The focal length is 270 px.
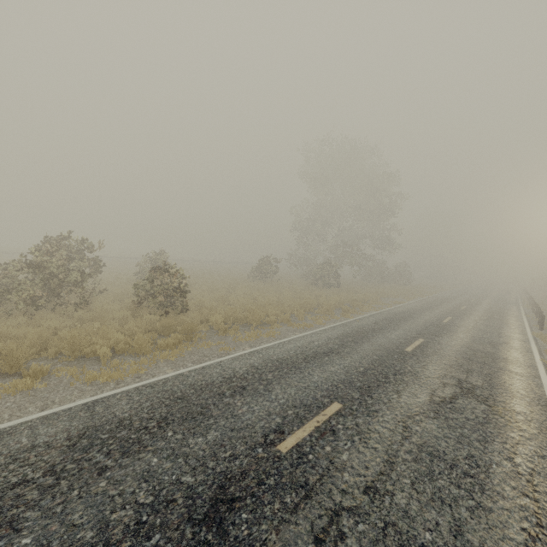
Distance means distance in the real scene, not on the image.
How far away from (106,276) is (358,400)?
23.0m

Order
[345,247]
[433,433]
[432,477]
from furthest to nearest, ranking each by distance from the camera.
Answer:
[345,247], [433,433], [432,477]

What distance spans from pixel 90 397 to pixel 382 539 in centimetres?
551

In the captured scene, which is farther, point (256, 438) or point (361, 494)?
point (256, 438)

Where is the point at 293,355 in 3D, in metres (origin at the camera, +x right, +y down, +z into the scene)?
(0.63, 2.56, 8.56)

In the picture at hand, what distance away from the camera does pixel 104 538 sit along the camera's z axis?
283cm

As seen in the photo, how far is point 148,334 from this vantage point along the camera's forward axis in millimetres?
8773

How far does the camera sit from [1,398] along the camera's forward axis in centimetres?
549

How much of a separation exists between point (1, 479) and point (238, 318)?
31.8 feet

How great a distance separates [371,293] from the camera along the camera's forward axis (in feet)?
83.6

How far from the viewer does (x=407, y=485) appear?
386cm

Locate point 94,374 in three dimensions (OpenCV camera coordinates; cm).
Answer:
(-422, 239, 645)

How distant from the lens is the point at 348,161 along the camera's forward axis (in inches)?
1344

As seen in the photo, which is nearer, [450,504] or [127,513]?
[127,513]

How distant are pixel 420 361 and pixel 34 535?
30.7ft

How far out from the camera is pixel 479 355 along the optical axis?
9977 mm

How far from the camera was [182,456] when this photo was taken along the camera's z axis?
13.2ft

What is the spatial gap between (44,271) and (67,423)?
855 cm

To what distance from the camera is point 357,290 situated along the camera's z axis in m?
27.9

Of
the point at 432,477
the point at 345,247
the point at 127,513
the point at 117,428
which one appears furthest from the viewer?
the point at 345,247

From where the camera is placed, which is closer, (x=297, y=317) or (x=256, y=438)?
(x=256, y=438)

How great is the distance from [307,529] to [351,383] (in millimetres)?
4043

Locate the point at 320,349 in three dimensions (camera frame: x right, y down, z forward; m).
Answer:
(1.57, 2.57, 9.20)
